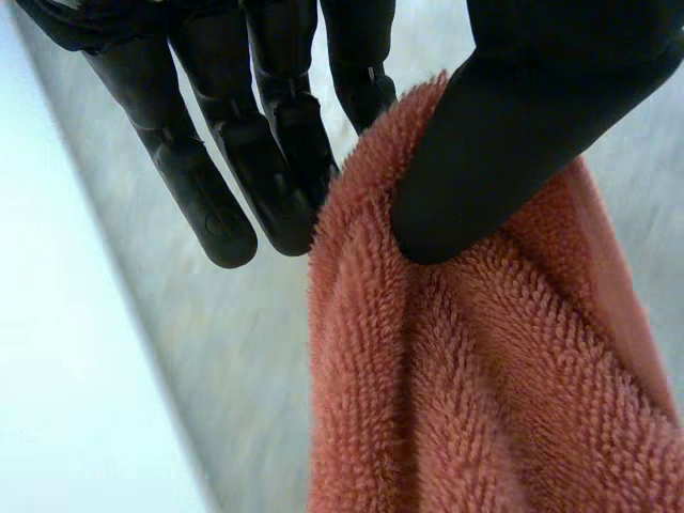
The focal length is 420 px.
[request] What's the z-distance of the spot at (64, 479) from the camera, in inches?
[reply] 16.8 inches from the camera.
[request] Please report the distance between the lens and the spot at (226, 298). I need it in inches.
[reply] That's 22.1 inches.
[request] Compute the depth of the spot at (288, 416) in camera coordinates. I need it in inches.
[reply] The camera is 19.9 inches from the spot at (288, 416).
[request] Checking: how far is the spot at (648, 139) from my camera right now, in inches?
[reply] It's roughly 21.4 inches from the lens.
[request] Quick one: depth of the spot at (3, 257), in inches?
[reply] Approximately 20.5 inches.
